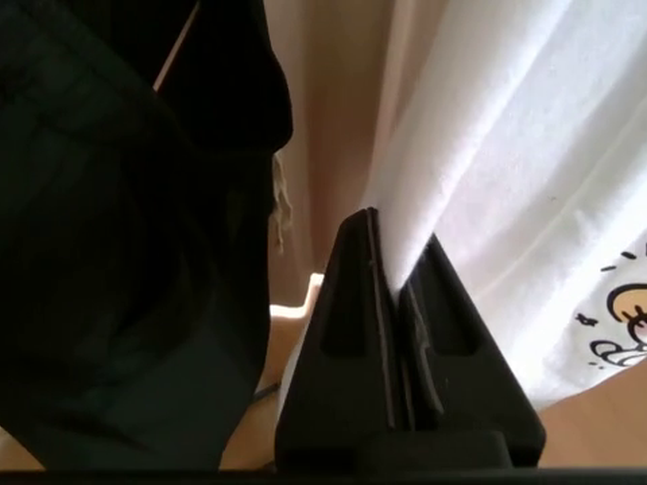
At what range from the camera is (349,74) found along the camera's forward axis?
0.73 m

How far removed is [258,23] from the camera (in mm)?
312

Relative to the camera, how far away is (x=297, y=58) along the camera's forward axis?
0.68 metres

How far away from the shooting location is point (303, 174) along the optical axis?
3.022 feet

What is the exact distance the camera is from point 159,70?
315 millimetres

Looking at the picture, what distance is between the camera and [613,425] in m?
1.10

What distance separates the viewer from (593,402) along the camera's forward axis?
1.13 m

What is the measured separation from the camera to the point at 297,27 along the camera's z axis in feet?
2.10

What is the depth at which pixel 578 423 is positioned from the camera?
110.3cm
